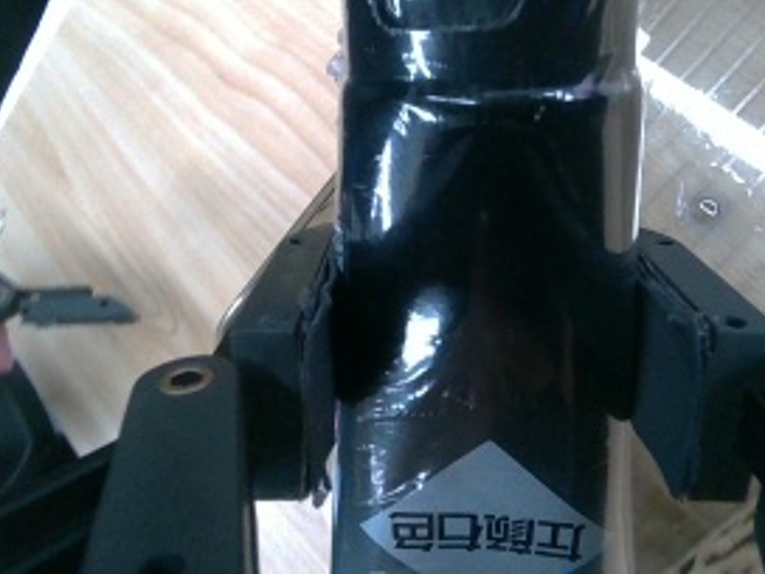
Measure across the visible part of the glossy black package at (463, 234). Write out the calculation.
True size ≈ 3.9 cm
Edge pixels: (339, 232), (634, 237)
Apparent size = √((634 − 339)² + (237 − 232)²) = 295 px
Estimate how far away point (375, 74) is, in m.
0.074
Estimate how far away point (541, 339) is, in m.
0.075
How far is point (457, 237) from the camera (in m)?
0.073
